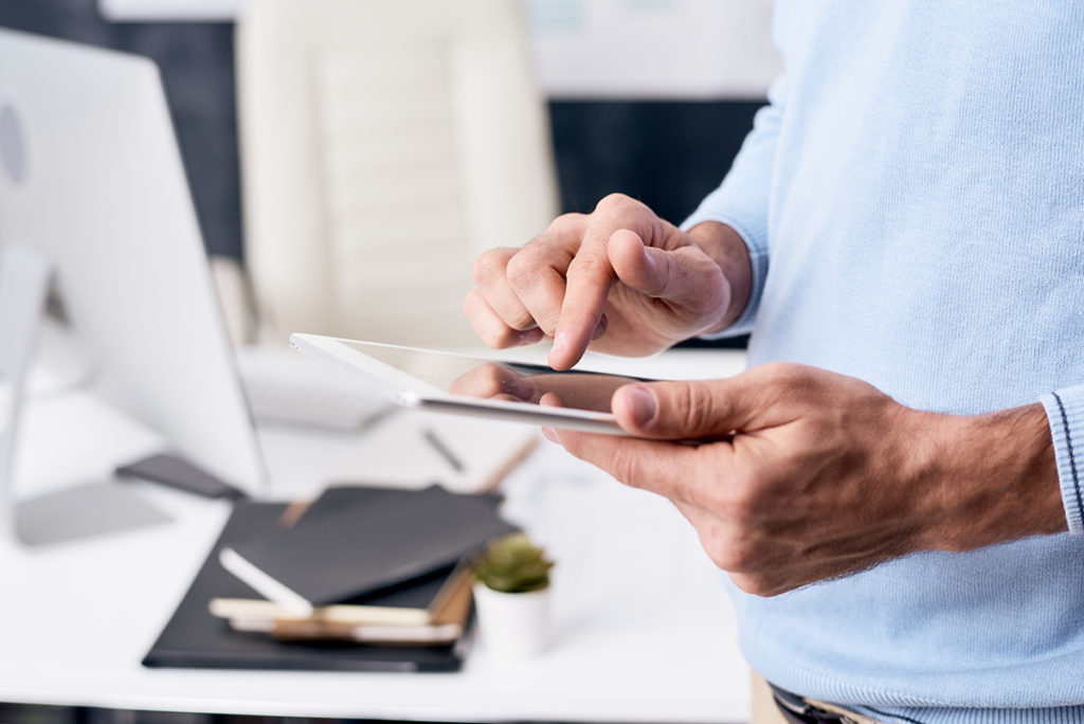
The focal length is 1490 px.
In camera coordinates, the white tablet at pixel (x=475, y=381) has a depth of 25.9 inches.
